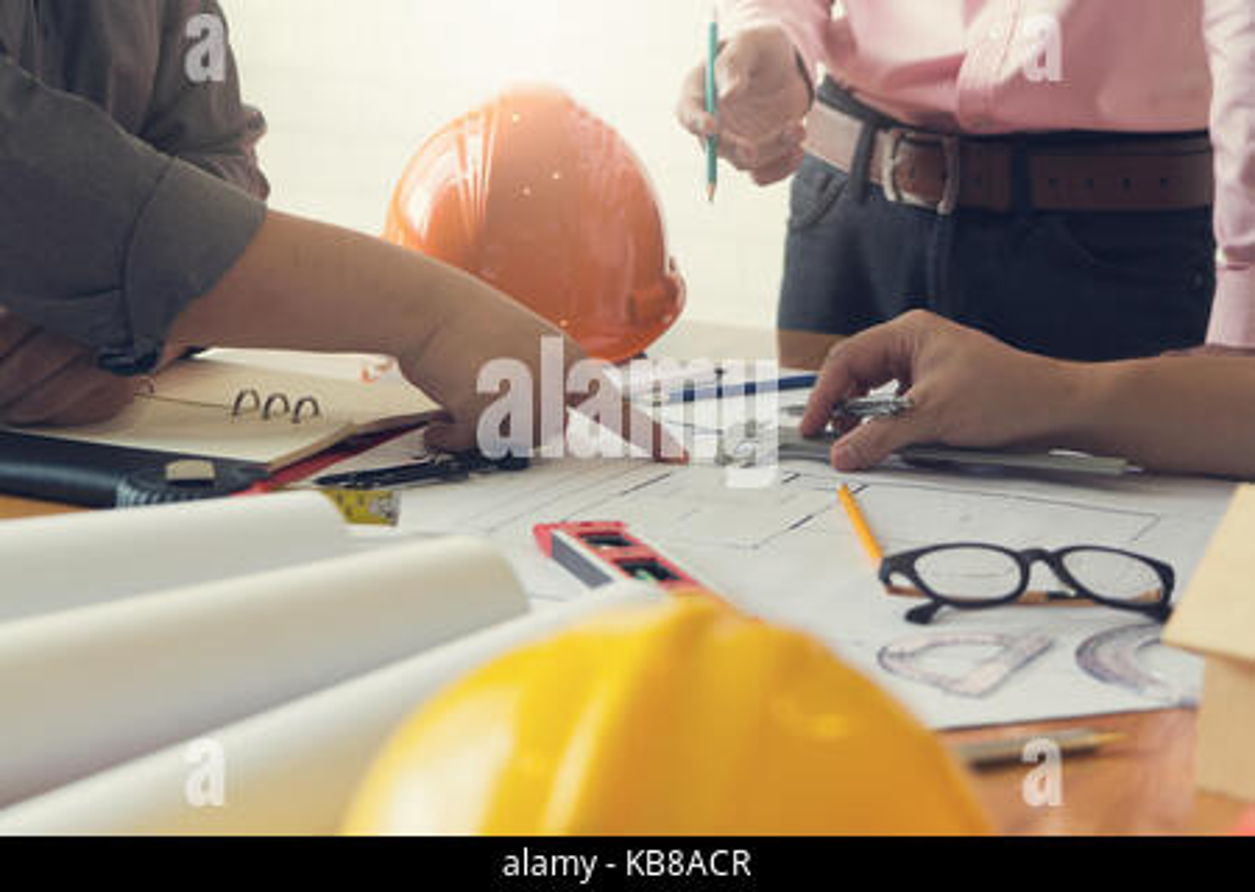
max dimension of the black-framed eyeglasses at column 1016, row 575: 0.15 meters
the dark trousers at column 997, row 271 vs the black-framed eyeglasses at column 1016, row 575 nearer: The black-framed eyeglasses
